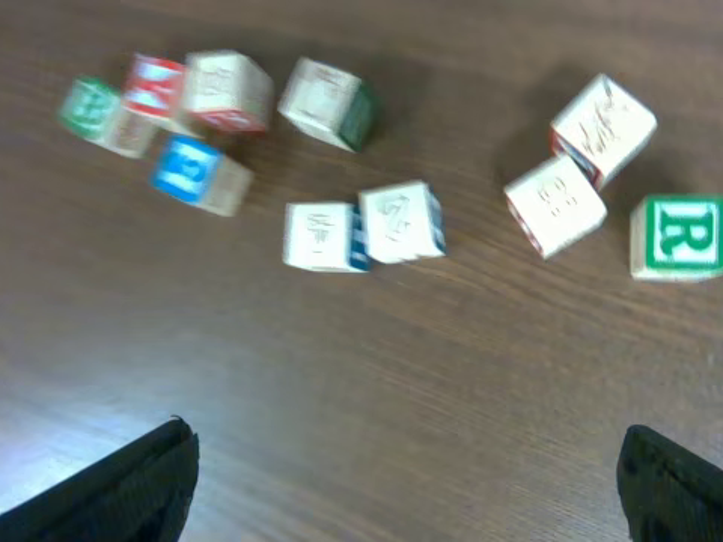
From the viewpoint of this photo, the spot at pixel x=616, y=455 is 20.8 cm away.
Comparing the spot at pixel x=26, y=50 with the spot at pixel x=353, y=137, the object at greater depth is the spot at pixel x=26, y=50.
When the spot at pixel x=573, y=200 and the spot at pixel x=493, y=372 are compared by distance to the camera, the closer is the spot at pixel x=573, y=200.
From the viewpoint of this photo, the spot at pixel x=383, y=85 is 26.5 cm away.
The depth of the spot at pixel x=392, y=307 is 25.0 cm.
